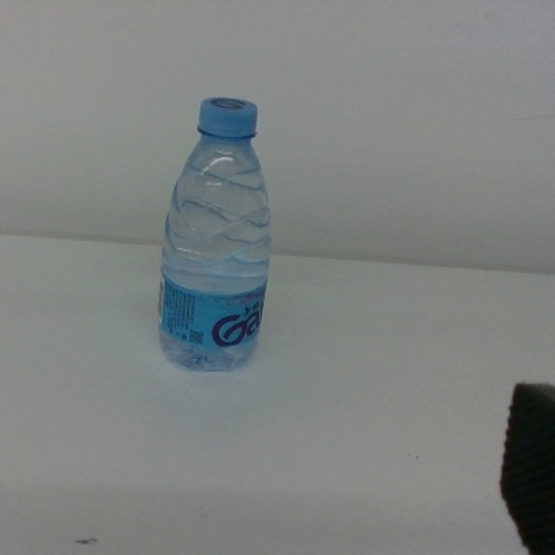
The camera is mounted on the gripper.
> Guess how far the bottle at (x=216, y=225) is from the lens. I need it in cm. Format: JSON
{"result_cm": 38.4}
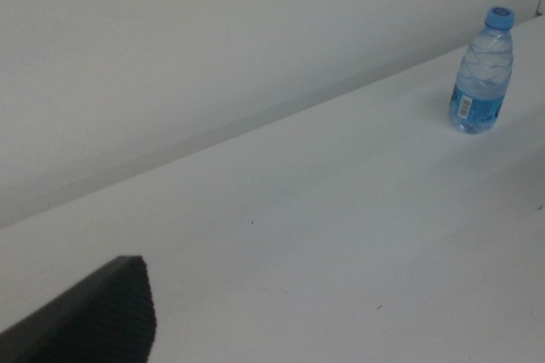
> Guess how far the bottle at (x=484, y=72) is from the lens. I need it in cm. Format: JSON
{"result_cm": 63.5}
